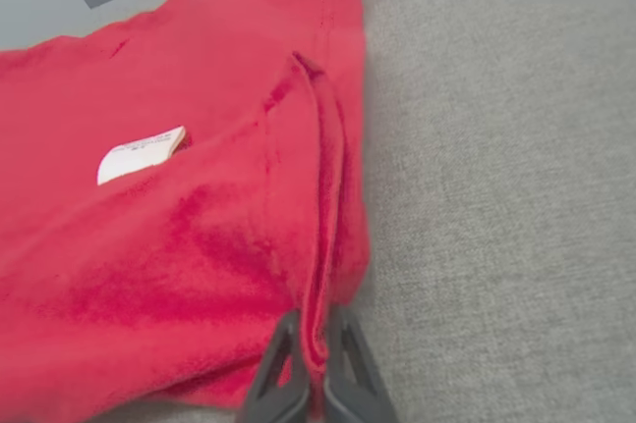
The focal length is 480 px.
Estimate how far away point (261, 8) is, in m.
0.189
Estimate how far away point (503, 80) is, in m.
0.146
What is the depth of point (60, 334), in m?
0.133
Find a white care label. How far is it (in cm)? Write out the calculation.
Pixel: (146, 151)
Opposite edges: (98, 169), (182, 139)
Size in pixels = √((182 − 98)² + (169 − 139)²) = 89 px
Actual size ≈ 3.2 cm
Depth = focal length × actual size / size in pixels = 480 × 3.2 / 89 = 17.3 cm
